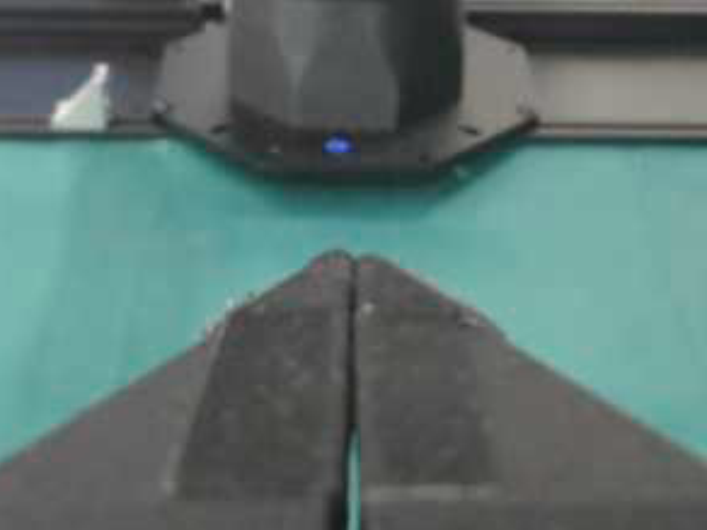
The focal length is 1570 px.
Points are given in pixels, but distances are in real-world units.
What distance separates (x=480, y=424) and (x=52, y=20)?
2.806 ft

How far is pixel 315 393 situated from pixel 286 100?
26.40 inches

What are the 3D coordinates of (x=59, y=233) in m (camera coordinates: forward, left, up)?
(0.735, 0.137, 0.015)

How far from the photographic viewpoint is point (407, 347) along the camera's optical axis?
12.3 cm

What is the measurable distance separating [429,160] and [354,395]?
2.088 feet

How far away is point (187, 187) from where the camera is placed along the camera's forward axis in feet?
2.55

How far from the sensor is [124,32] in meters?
0.93

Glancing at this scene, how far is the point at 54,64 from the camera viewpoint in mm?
903

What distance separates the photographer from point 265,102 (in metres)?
0.79

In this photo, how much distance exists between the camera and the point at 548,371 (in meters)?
0.12

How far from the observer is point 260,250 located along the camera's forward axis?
0.73m

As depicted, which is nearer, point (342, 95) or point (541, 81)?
point (342, 95)

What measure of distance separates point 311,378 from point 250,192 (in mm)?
660

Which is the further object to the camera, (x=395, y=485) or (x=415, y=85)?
(x=415, y=85)

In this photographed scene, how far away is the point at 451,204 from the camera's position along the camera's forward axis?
77.0 centimetres

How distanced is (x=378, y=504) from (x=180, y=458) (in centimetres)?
1.3

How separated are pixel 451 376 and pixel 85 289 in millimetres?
594

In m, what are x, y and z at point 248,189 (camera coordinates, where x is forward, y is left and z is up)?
(0.776, 0.052, 0.037)

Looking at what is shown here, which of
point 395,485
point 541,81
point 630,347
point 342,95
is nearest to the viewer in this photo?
point 395,485

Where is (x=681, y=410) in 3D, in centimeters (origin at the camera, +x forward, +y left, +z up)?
(63.0, -13.1, -5.8)

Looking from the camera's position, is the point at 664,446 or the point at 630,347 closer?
the point at 664,446

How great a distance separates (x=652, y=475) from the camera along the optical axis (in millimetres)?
99

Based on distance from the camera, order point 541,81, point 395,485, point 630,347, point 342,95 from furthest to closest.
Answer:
1. point 541,81
2. point 342,95
3. point 630,347
4. point 395,485
